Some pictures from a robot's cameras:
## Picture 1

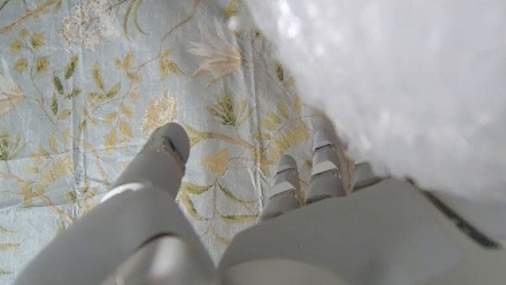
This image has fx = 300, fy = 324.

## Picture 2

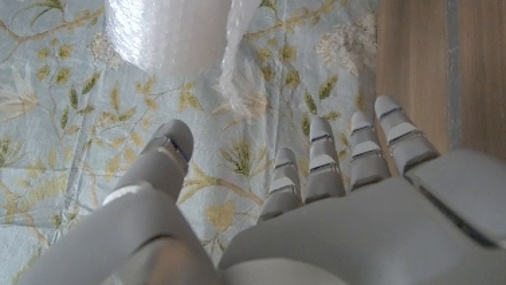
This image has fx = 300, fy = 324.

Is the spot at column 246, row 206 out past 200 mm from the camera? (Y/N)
Y.

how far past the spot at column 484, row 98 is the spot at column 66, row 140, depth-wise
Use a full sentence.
The distance from the camera to the spot at column 66, row 140 minus the distance to the spot at column 484, row 98 comes out to 360 mm.

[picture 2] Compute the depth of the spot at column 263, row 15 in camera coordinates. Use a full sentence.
The range from the camera to the spot at column 263, row 15 is 557 mm.

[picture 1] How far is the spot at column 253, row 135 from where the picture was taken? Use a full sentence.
The spot at column 253, row 135 lies at roughly 519 mm from the camera.

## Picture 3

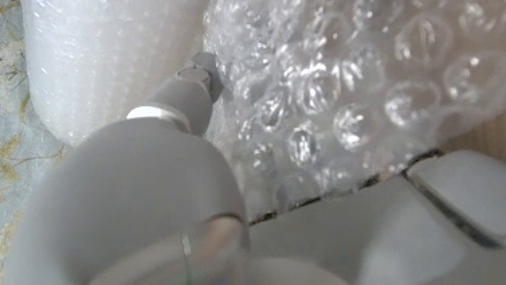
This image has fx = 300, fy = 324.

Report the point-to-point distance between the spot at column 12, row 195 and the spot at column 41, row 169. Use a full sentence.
The spot at column 12, row 195 and the spot at column 41, row 169 sit about 41 mm from each other.

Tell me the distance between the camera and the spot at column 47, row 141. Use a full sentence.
Measured from the camera, the spot at column 47, row 141 is 442 mm away.

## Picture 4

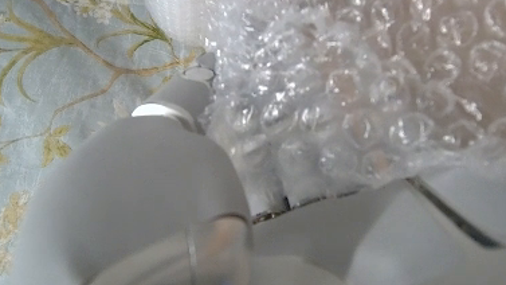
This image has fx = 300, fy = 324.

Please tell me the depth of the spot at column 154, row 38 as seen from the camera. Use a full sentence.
The spot at column 154, row 38 lies at roughly 523 mm from the camera.

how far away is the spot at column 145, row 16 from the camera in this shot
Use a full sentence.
The spot at column 145, row 16 sits 530 mm from the camera.

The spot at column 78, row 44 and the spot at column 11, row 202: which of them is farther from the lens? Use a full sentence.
Of the two, the spot at column 78, row 44 and the spot at column 11, row 202, the farther is the spot at column 78, row 44.

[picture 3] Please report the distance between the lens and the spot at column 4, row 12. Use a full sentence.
The spot at column 4, row 12 is at a depth of 495 mm.

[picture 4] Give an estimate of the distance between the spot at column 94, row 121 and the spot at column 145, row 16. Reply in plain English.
Straight-line distance, the spot at column 94, row 121 to the spot at column 145, row 16: 201 mm.

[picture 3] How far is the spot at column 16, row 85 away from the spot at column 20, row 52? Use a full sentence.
Measured in 3D, the distance from the spot at column 16, row 85 to the spot at column 20, row 52 is 52 mm.

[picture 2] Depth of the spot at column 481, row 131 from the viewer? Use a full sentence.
Along the camera's viewing axis, the spot at column 481, row 131 is 192 mm out.

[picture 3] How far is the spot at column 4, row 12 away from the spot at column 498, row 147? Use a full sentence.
As the crow flies, the spot at column 4, row 12 to the spot at column 498, row 147 is 650 mm.

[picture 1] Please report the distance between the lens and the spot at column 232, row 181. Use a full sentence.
By my estimate, the spot at column 232, row 181 is 507 mm from the camera.

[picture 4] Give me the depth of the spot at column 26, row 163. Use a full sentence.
The range from the camera to the spot at column 26, row 163 is 404 mm.

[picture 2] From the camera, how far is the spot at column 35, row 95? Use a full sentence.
The spot at column 35, row 95 appears at a camera distance of 588 mm.

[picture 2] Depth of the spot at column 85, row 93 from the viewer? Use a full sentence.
The spot at column 85, row 93 has a depth from the camera of 569 mm.

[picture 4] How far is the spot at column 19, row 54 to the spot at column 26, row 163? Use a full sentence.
The estimated distance from the spot at column 26, row 163 to the spot at column 19, row 54 is 149 mm.

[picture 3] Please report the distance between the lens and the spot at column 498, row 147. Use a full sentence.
The spot at column 498, row 147 has a depth from the camera of 134 mm.

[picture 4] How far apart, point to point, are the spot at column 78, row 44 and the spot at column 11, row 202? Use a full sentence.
The spot at column 78, row 44 and the spot at column 11, row 202 sit about 222 mm from each other.

